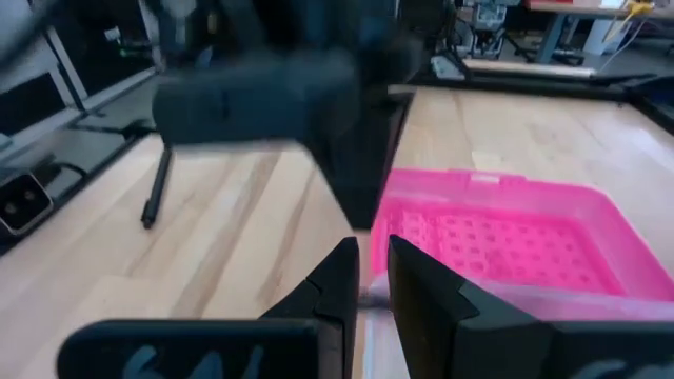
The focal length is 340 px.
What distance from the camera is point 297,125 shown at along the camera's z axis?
0.088m

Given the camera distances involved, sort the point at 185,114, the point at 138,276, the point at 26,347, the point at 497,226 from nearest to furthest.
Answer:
1. the point at 185,114
2. the point at 26,347
3. the point at 138,276
4. the point at 497,226

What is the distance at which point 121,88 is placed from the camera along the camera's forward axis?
8.427 ft

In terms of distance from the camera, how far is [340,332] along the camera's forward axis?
2.16 inches

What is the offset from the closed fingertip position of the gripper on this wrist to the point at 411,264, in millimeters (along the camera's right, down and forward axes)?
(7, -1, -26)

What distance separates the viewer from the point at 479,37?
1.840 m

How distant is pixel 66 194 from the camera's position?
1.099 ft

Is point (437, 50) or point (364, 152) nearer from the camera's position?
point (364, 152)

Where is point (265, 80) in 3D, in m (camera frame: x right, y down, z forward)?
(-0.019, -0.028, 0.087)

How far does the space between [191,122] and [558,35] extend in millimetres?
2507

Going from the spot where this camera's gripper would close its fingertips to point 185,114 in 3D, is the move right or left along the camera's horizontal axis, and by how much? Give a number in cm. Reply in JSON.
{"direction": "left", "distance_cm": 5.5}

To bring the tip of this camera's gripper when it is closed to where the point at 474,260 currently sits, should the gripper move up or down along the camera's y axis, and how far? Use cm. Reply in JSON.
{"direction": "down", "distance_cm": 4.0}

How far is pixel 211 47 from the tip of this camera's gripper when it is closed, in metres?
0.113

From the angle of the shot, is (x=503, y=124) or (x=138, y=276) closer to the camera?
(x=138, y=276)

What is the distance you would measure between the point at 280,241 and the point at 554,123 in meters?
0.439

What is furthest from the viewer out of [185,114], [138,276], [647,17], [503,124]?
[647,17]

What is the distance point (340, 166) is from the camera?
0.554 ft

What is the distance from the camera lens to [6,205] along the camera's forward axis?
27.3cm

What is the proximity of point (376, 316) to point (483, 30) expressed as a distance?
6.472 feet

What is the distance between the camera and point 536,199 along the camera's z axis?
1.083 feet

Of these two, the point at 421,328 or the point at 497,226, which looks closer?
the point at 421,328

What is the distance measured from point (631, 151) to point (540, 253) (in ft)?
0.902

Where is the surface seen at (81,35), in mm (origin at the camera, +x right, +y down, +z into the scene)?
(-463, -280, 609)

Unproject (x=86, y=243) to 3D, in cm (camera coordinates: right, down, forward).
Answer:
(-21.5, 4.5, 28.9)

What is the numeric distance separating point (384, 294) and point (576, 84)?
56.4 centimetres

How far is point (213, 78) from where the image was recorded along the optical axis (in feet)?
0.301

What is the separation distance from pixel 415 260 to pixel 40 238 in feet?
1.132
